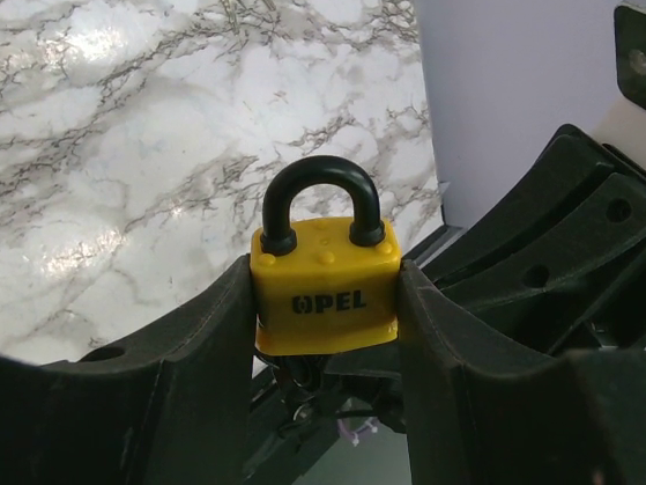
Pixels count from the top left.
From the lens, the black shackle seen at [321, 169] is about 12.0 cm away.
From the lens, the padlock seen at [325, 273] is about 12.7 cm away.
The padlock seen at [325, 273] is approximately 4.3 cm in width.
